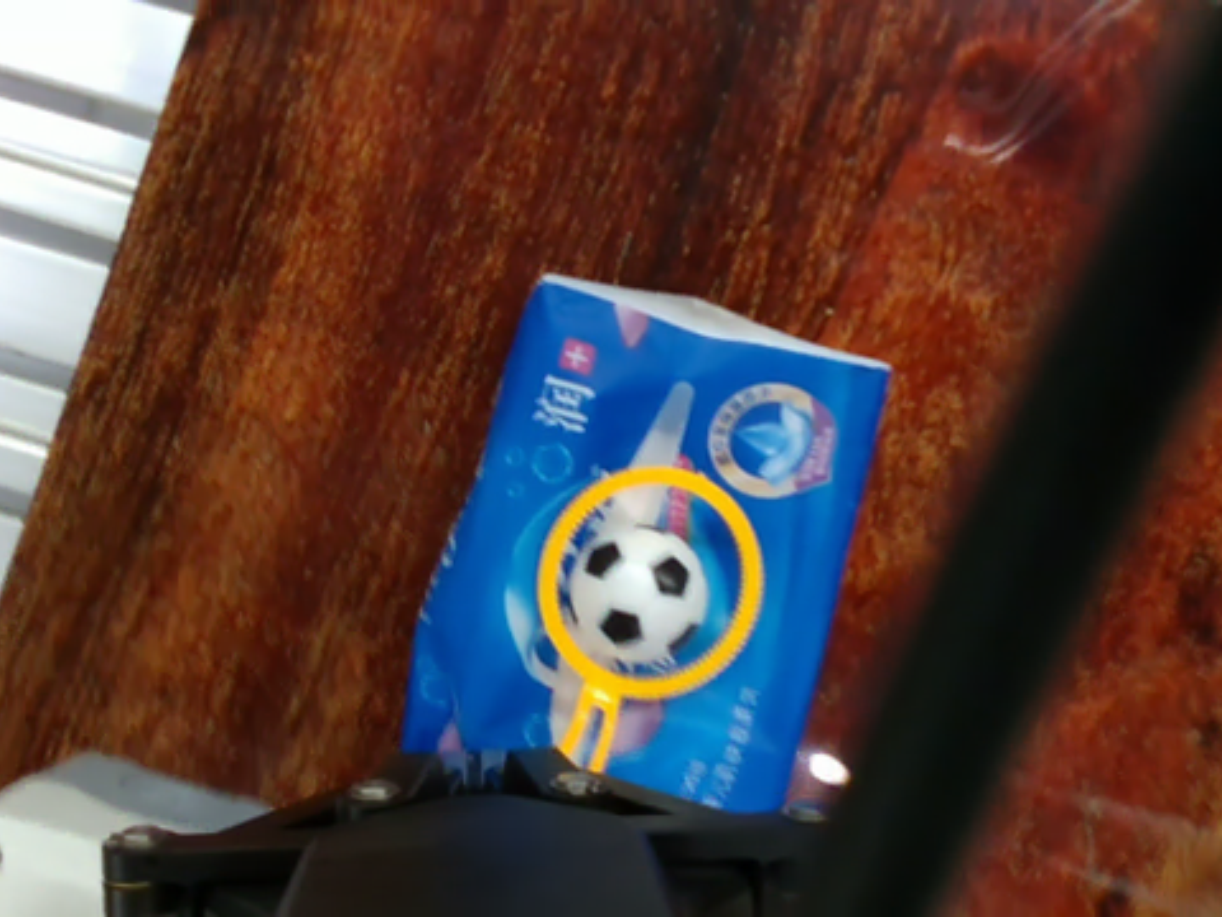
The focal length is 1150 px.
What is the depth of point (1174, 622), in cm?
33.7
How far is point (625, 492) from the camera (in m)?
0.297
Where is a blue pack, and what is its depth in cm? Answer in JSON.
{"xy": [622, 627], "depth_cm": 28.3}
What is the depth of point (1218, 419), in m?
0.340
